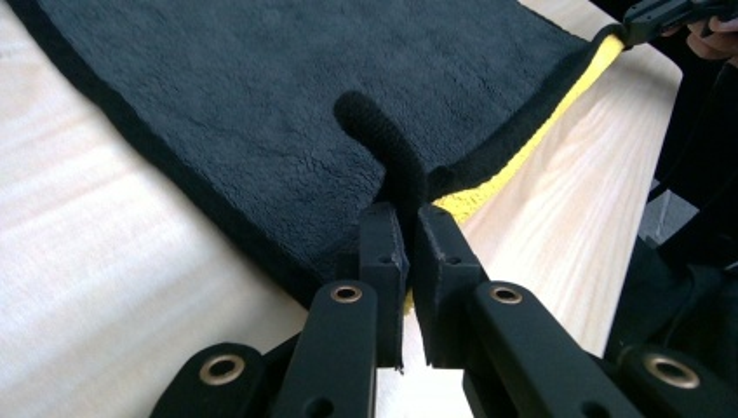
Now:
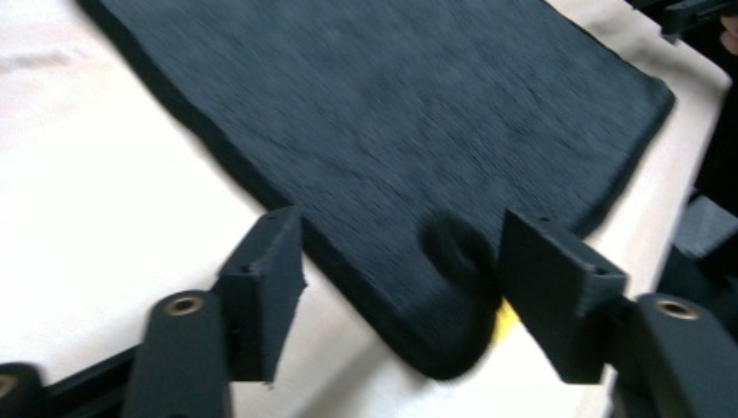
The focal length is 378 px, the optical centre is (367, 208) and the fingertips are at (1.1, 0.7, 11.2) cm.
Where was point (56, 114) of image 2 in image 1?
out of view
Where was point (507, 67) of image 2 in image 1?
[458, 55]
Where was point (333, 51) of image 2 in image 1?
[270, 32]
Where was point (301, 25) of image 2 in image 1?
[238, 4]
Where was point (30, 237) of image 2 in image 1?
out of view
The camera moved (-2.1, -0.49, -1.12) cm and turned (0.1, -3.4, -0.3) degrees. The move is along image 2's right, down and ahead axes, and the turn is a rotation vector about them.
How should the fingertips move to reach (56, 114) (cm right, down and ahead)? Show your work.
Match in image 1: out of view, so can't triangulate
Depth ≈ 14.9 cm
Right of the camera ≈ -12.4 cm
Down from the camera ≈ -3.8 cm
Offset = (right, down, depth) - fingertips = (-12.4, -3.8, 14.9) - (1.1, 0.7, 11.2) = (-13.5, -4.5, 3.7) cm
Between the fingers? no
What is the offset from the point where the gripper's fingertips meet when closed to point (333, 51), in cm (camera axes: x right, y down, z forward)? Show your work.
Match in image 1: (270, 32)
Lens distortion: small
Without the rotation = (270, 32) rotated by (-0.1, 3.4, 0.3) degrees = (295, 35)
Shift in x = 295 - 333 = -38 px
Pixels from centre = 295 - 367 = -72 px
Depth = (focal length * move right - pixels from centre * move ahead) / shift = (378 * (-2.1) - (-72) * (-1.12)) / (-38) = (-793.8 - 80.64) / (-38) = -874.44 / (-38) = 23.0 cm
Right of the camera = (x - centre x) * depth / focal length = (333 - 367) * 23.0 / 378 = -2.1 cm
Down from the camera = (y - centre y) * depth / focal length = (51 - 208) * 23.0 / 378 = -9.6 cm
Offset = (right, down, depth) - fingertips = (-2.1, -9.6, 23.0) - (1.1, 0.7, 11.2) = (-3.2, -10.3, 11.8) cm
Between the fingers? no
